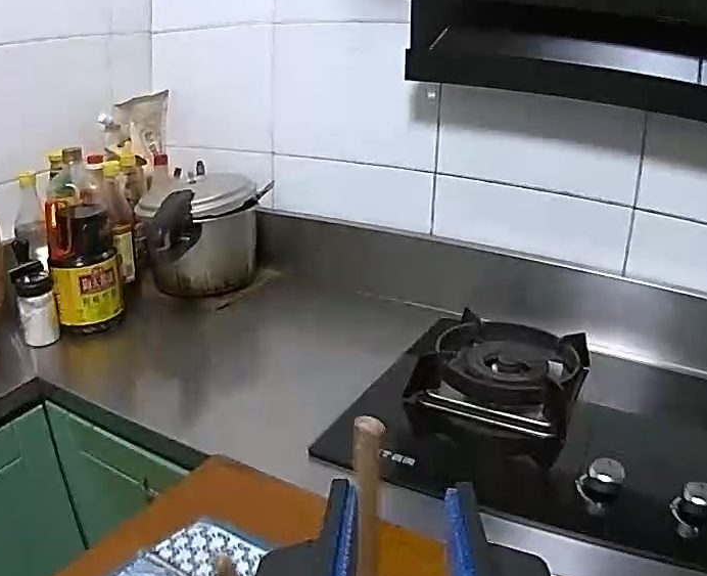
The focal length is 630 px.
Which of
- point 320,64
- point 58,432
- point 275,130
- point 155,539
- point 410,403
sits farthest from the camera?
point 275,130

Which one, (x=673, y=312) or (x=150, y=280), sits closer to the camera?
(x=673, y=312)

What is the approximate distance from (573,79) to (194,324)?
68.6cm

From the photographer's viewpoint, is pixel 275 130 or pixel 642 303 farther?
pixel 275 130

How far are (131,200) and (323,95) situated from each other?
38.6 cm

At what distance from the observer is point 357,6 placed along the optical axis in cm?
99.2

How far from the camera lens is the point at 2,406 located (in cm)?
78.4

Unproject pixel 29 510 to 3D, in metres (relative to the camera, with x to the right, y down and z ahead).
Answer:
(-0.509, 0.330, 0.839)

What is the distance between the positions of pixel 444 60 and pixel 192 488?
682 mm

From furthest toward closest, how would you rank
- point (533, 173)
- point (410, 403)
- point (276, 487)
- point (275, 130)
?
point (275, 130) > point (533, 173) > point (410, 403) > point (276, 487)

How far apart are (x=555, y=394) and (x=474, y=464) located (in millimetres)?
142

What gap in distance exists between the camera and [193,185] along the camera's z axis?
1.068 metres

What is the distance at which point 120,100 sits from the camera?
46.90 inches

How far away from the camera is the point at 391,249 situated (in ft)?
3.532

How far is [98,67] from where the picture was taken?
3.685 ft

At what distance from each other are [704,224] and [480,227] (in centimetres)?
36.1

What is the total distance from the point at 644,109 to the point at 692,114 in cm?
6.8

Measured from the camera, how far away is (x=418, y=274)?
1065 mm

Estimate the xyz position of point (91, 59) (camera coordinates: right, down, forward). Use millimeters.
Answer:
(-514, -452, 1101)

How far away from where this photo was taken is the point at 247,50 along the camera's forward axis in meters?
1.121

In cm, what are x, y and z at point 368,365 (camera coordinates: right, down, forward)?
(2.1, 10.8, 87.6)

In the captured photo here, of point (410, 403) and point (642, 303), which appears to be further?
point (642, 303)

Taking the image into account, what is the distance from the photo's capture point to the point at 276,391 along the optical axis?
815 millimetres
